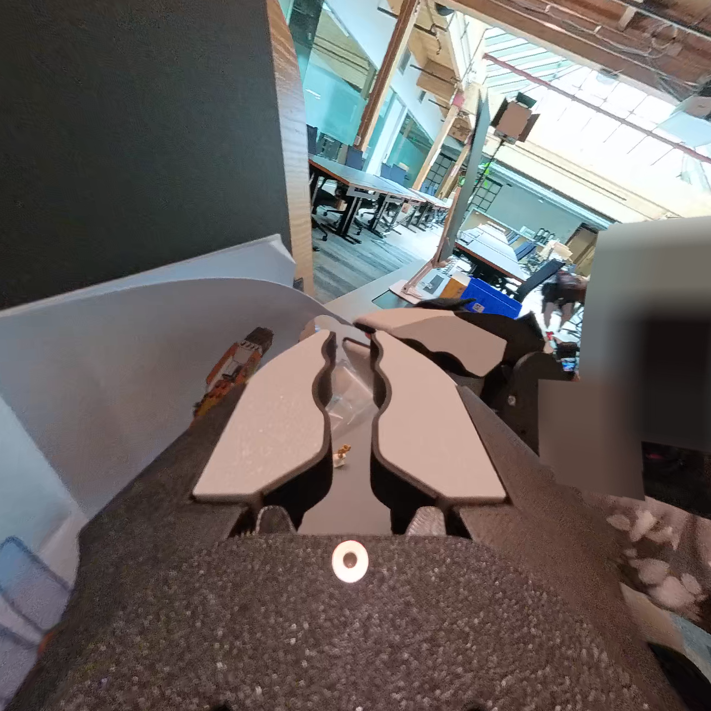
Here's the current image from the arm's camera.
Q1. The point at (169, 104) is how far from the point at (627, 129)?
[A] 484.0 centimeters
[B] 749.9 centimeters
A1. [B]

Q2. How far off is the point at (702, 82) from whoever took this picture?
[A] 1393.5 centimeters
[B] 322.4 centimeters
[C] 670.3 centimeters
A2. [B]

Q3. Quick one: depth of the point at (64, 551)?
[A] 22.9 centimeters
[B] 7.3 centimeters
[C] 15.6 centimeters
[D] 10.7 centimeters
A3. [B]

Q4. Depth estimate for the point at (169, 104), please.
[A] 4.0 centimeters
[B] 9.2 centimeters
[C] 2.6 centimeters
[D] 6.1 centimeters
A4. [B]

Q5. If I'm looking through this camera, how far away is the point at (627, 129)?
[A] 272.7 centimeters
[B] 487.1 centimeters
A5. [B]

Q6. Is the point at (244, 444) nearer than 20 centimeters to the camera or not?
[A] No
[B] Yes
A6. [B]

